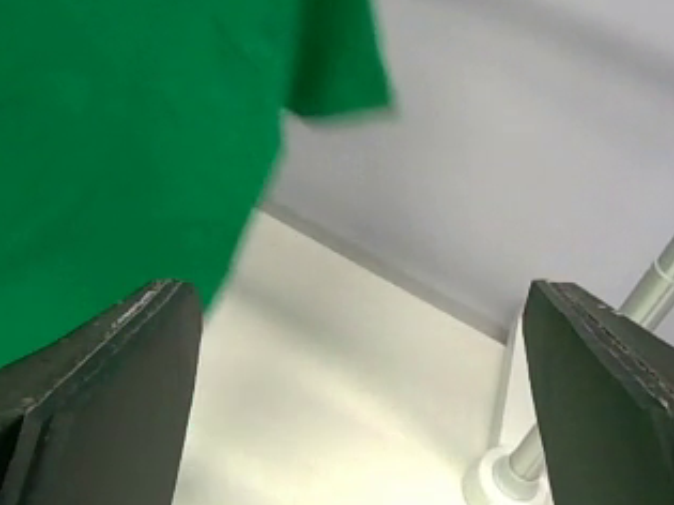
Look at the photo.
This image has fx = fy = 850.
From the camera, how far is point x=546, y=127?
A: 105 centimetres
B: 65 centimetres
C: 41 centimetres
B: 65 centimetres
From the camera, how far is point x=426, y=480?
A: 63 centimetres
B: 35 centimetres
C: 116 centimetres
A: 63 centimetres
From the camera, how far is point x=580, y=225?
A: 70 centimetres
B: 242 centimetres
C: 130 centimetres
D: 452 centimetres
A: 70 centimetres
From the camera, how far is point x=298, y=225?
A: 158 centimetres
B: 78 centimetres
C: 225 centimetres
D: 111 centimetres
B: 78 centimetres
From the camera, how far is point x=80, y=191?
A: 255 centimetres
B: 74 centimetres
C: 39 centimetres
D: 137 centimetres
C: 39 centimetres
From the camera, how far is point x=598, y=31?
A: 313 centimetres
B: 60 centimetres
C: 180 centimetres
D: 104 centimetres
B: 60 centimetres
what is distance of point x=561, y=354 to the camera
A: 7 centimetres
B: 12 centimetres
B: 12 centimetres
For the log: distance between point x=598, y=31 and point x=580, y=225?
A: 8 centimetres
B: 17 centimetres
C: 36 centimetres
D: 4 centimetres
B: 17 centimetres
